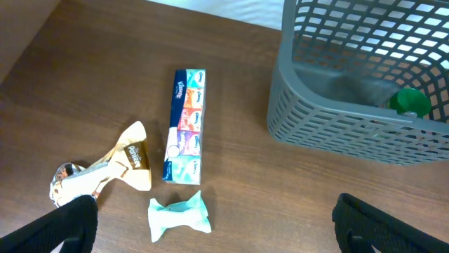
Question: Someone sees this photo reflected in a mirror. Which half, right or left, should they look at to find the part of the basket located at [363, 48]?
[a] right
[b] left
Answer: b

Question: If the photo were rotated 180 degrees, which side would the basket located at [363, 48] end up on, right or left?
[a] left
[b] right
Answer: a

